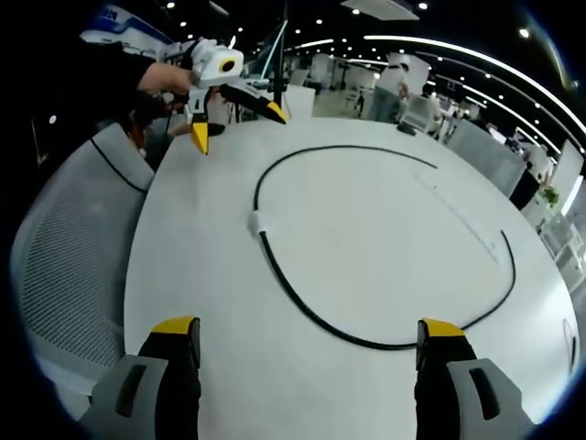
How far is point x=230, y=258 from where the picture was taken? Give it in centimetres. Roughly 20.6 cm.
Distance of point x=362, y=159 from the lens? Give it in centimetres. Approximately 42.7 cm.
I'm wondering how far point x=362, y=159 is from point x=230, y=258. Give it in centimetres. Approximately 37.3 cm.
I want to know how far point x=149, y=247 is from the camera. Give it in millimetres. 201 mm or so.
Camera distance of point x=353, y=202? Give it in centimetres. The depth is 29.9 cm.
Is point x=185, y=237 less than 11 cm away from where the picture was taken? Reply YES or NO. NO.
